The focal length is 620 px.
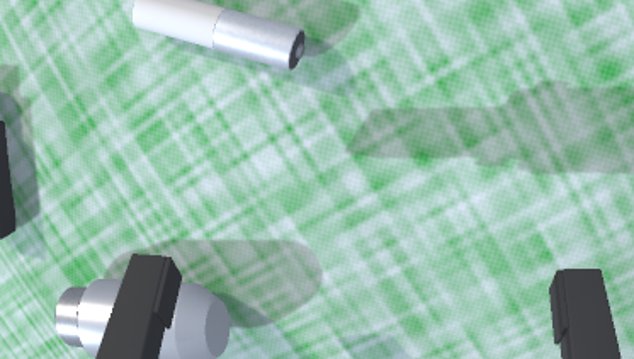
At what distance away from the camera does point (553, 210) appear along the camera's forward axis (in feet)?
0.483

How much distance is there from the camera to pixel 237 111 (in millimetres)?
161

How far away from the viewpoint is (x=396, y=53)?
0.145 meters

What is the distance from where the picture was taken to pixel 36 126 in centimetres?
18.1

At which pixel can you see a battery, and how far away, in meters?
(220, 28), 0.144 meters

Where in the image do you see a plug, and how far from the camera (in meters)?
(181, 344), 0.160 meters

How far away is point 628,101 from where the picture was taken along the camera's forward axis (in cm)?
13.4

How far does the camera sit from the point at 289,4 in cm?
14.8

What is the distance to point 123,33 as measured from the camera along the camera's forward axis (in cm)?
16.3

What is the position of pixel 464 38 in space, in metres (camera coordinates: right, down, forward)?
(0.034, -0.033, 0.140)

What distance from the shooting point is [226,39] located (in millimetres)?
145
